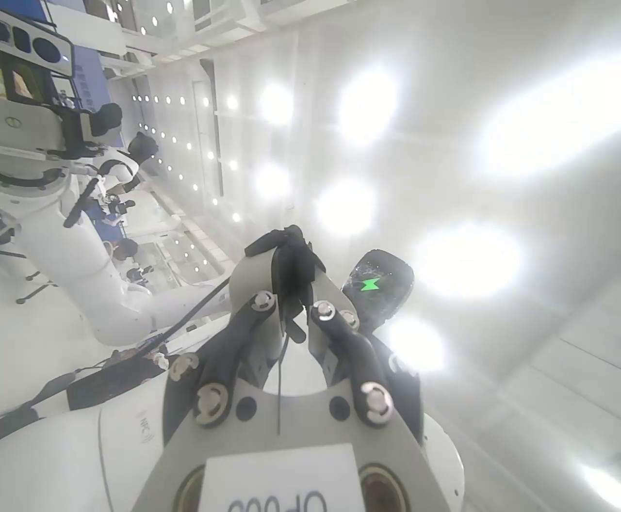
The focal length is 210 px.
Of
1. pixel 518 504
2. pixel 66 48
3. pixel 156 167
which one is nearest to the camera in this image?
pixel 66 48

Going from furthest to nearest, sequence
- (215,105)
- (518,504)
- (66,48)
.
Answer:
(215,105) > (518,504) > (66,48)

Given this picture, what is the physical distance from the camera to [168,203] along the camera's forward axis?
7.031 metres

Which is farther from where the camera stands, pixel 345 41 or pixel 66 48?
pixel 345 41

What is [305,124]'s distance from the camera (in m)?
4.202

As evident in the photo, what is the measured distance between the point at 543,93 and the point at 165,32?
731.9cm

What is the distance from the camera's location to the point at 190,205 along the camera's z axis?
7.043 m

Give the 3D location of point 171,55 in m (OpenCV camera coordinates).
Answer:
(-3.093, -4.820, 5.236)

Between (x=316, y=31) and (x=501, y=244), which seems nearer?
(x=501, y=244)

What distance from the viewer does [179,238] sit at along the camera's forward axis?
6.891 metres

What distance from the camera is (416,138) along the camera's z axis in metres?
3.214

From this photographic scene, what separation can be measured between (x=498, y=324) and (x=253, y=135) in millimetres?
5702

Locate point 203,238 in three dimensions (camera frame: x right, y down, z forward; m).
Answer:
(-2.984, -0.504, 6.733)

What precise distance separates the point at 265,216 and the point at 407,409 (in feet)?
17.948

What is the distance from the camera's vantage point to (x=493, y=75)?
103.02 inches

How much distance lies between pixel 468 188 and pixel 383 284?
3350mm

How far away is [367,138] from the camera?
361.3cm

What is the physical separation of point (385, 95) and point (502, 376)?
462.4cm

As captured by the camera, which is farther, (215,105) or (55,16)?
(215,105)

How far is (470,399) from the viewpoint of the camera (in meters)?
3.561

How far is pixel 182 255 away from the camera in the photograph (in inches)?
263.21

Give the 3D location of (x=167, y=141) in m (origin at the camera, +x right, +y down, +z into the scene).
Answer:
(-4.141, -3.559, 6.830)

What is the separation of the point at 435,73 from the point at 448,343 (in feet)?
13.088
